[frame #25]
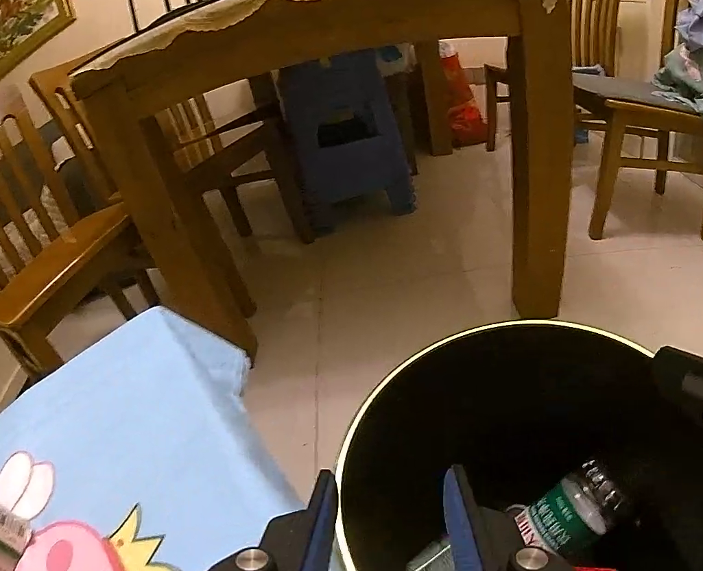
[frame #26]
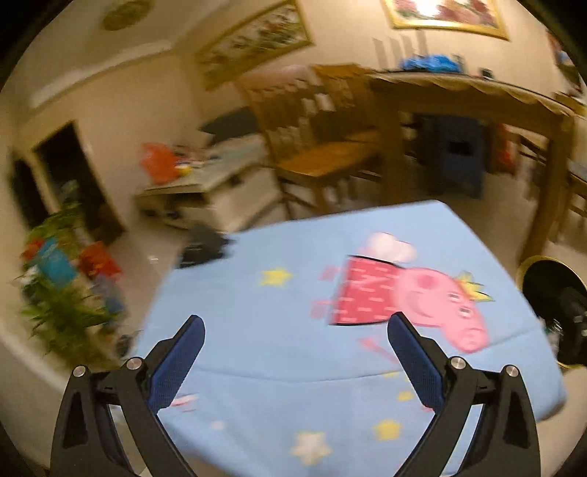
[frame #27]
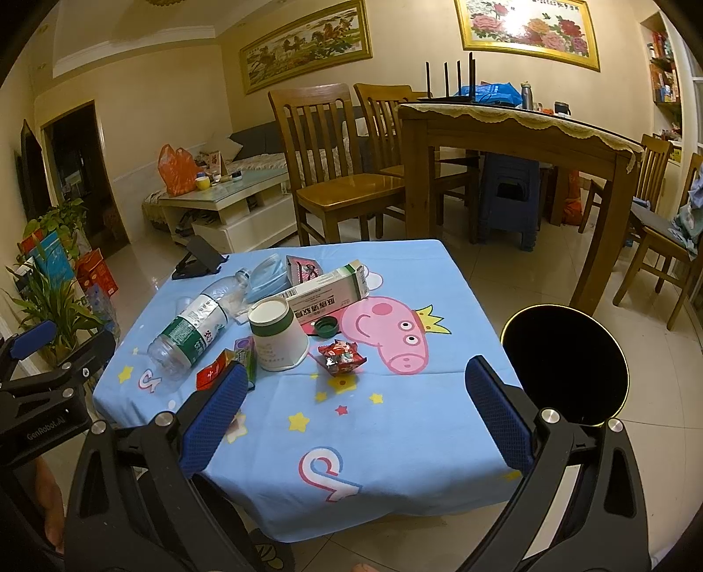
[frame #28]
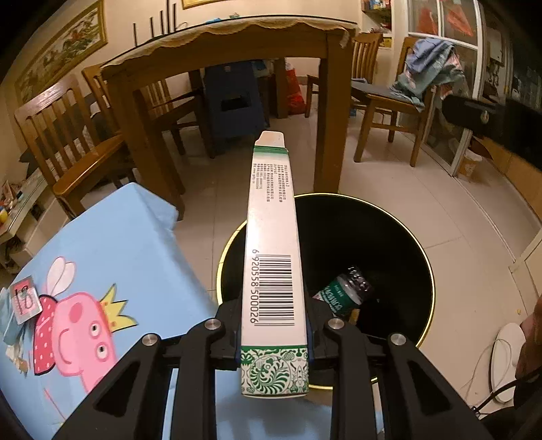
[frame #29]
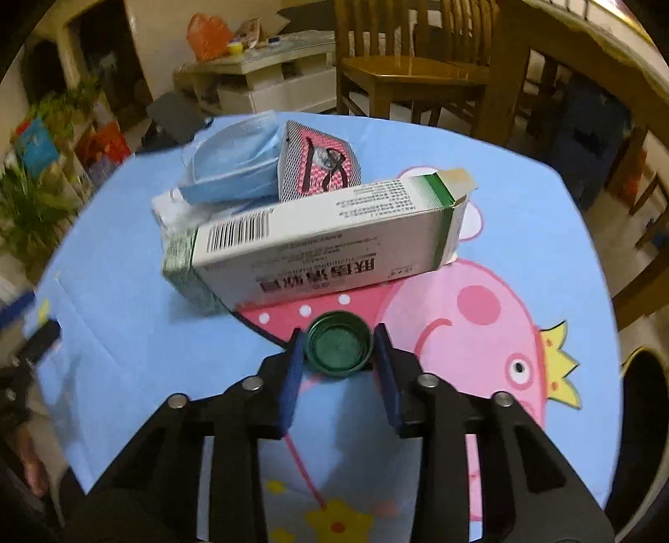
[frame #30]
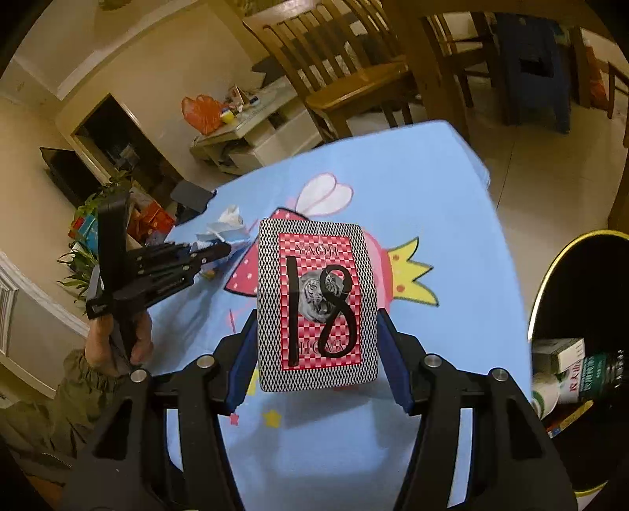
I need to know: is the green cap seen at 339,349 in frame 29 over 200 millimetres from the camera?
no

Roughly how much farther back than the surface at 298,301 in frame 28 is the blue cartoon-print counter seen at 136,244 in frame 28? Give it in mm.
The blue cartoon-print counter seen at 136,244 in frame 28 is more remote from the camera than the surface at 298,301 in frame 28 by 125 millimetres.

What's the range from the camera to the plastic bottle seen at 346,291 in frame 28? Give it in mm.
The distance between the lens and the plastic bottle seen at 346,291 in frame 28 is 297 millimetres.

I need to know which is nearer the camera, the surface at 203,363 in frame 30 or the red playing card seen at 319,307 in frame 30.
When the surface at 203,363 in frame 30 and the red playing card seen at 319,307 in frame 30 are compared by distance to the camera, the closer is the surface at 203,363 in frame 30.

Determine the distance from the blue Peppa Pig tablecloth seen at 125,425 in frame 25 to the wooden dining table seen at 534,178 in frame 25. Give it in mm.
The distance of the blue Peppa Pig tablecloth seen at 125,425 in frame 25 from the wooden dining table seen at 534,178 in frame 25 is about 715 millimetres.

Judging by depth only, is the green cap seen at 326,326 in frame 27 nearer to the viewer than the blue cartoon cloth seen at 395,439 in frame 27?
no

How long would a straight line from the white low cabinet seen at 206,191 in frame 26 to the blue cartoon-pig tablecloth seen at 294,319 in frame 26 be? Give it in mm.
From the white low cabinet seen at 206,191 in frame 26 to the blue cartoon-pig tablecloth seen at 294,319 in frame 26 it is 1222 millimetres.

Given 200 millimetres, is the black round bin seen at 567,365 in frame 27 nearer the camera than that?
no

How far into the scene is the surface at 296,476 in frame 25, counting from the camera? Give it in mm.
Relative to the camera, the surface at 296,476 in frame 25 sits at a depth of 715 millimetres.

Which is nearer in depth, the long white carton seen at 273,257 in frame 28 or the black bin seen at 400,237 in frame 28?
Of the long white carton seen at 273,257 in frame 28 and the black bin seen at 400,237 in frame 28, the shallower in depth is the long white carton.

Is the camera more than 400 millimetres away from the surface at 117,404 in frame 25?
no

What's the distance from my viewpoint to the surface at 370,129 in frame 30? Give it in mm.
The surface at 370,129 in frame 30 is at a depth of 1329 millimetres.

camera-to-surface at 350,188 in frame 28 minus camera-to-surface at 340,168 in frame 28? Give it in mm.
The depth of the surface at 350,188 in frame 28 exceeds that of the surface at 340,168 in frame 28 by 174 millimetres.

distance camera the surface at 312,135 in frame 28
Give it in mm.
From where the picture was taken, the surface at 312,135 in frame 28 is about 1425 millimetres away.

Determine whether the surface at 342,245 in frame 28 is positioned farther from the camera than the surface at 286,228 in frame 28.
yes

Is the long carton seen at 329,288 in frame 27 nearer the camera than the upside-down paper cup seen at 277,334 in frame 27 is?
no

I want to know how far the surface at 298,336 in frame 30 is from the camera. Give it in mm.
From the lens, the surface at 298,336 in frame 30 is about 101 millimetres away.

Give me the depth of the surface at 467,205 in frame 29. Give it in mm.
The surface at 467,205 in frame 29 has a depth from the camera of 173 millimetres.

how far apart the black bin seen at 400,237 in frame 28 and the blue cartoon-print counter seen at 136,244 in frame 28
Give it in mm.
The straight-line distance between the black bin seen at 400,237 in frame 28 and the blue cartoon-print counter seen at 136,244 in frame 28 is 334 millimetres.

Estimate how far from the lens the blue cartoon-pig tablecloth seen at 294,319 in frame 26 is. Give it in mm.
The distance between the lens and the blue cartoon-pig tablecloth seen at 294,319 in frame 26 is 299 millimetres.

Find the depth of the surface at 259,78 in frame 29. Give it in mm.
The distance between the lens and the surface at 259,78 in frame 29 is 931 millimetres.

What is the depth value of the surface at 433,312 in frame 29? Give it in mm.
The surface at 433,312 in frame 29 has a depth from the camera of 131 millimetres.

